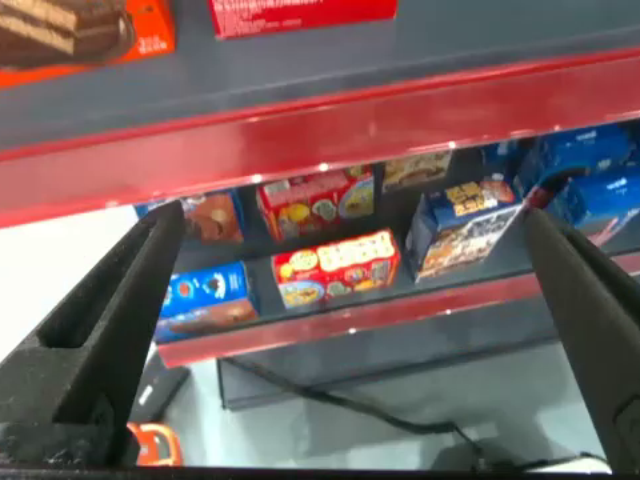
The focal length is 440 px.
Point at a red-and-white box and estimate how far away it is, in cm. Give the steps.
Location: (290, 19)
Edge pixels: (214, 19), (390, 19)
Span in the image = 390 - 214 = 176 px
True span ≈ 9.1 cm
Distance from the camera = focal length * true span / span in the image = 440 * 9.1 / 176 = 22.8 cm
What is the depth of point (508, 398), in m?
1.013
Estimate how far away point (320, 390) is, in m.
0.999
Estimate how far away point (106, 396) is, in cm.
8.3
